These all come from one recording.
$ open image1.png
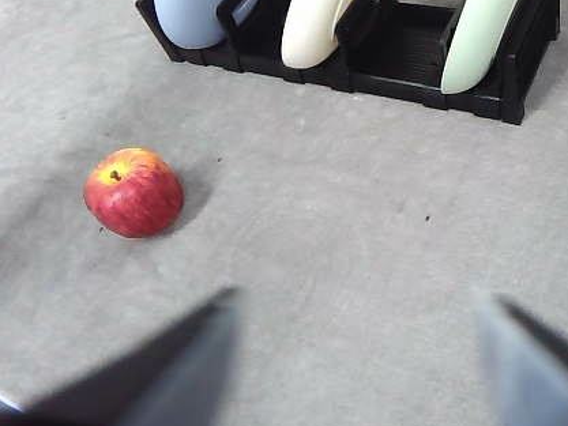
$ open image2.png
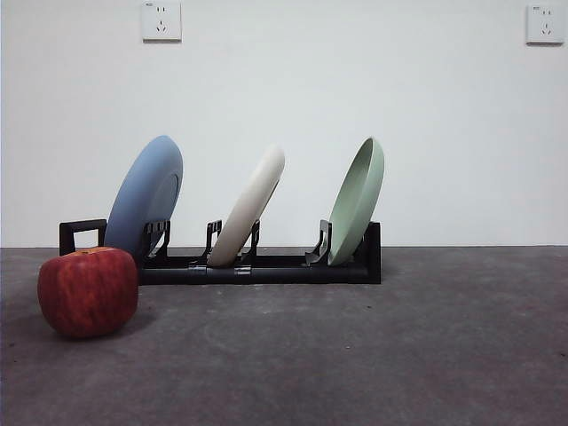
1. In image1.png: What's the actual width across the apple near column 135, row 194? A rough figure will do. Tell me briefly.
0.08 meters or so.
